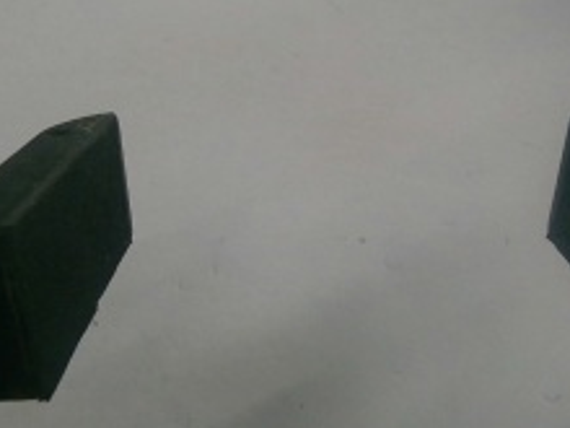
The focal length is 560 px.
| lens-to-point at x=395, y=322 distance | 146 mm. |
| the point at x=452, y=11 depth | 237 mm. |
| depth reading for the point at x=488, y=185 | 176 mm. |
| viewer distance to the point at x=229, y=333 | 143 mm. |
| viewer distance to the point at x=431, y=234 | 164 mm. |
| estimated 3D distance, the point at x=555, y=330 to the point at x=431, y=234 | 42 mm. |
